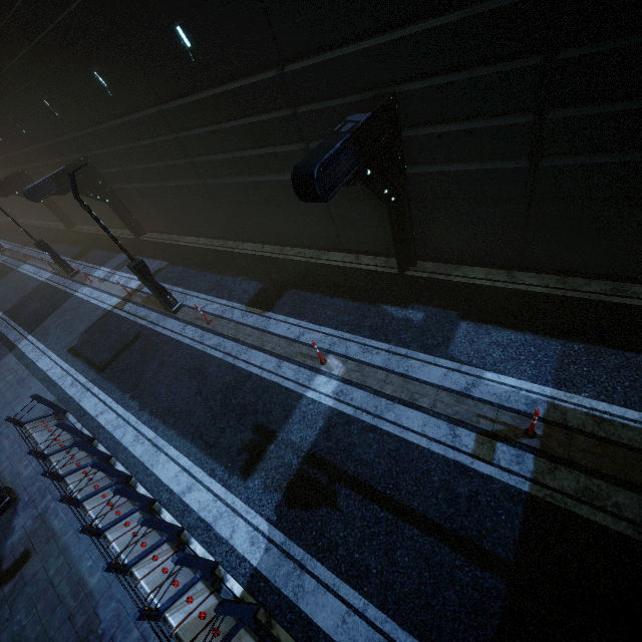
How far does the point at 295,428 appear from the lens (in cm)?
792

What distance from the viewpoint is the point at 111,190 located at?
18.6m

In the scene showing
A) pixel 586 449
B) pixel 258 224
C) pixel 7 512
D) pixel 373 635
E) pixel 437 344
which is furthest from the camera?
pixel 258 224

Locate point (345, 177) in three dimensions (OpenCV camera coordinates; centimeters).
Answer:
(50, -292, 650)

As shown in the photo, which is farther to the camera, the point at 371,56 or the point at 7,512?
the point at 7,512

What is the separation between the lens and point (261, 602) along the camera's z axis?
19.0 feet

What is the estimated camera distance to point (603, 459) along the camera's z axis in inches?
221

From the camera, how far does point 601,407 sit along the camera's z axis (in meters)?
6.18

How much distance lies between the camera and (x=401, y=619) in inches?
200

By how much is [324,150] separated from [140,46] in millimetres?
9277

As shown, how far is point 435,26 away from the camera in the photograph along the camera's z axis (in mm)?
6133

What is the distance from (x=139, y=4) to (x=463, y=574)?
15613 mm

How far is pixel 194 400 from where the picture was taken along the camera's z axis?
378 inches

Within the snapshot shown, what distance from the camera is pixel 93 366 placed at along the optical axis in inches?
490

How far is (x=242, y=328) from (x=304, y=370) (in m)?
3.26

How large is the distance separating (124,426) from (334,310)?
7.35 m

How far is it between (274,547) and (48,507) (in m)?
6.85

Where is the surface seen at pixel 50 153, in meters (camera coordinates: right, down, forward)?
(-16.53, -10.21, 19.62)

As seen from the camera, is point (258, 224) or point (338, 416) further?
point (258, 224)

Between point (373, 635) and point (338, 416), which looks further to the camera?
point (338, 416)

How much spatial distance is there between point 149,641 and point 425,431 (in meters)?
6.53

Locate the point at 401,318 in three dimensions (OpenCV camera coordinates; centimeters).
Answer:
(232, -7, 923)

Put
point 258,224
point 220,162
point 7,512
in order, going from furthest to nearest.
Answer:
point 258,224 → point 220,162 → point 7,512
